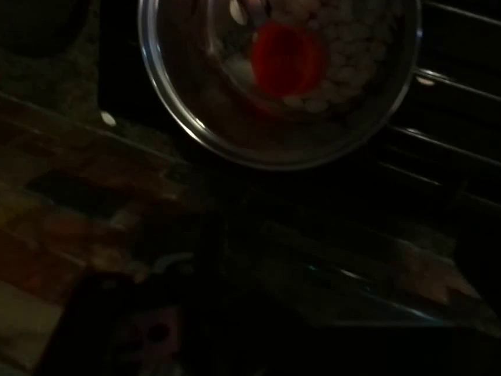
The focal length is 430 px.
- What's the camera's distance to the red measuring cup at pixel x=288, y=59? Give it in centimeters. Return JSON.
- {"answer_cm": 32.5}
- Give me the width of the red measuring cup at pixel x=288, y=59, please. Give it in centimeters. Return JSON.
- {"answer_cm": 5.8}
